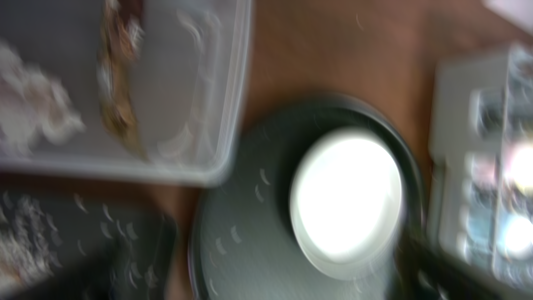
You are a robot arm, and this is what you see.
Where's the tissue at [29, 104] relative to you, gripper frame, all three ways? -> Left: 18.1 centimetres, up: 1.4 centimetres and forward: 12.7 centimetres.
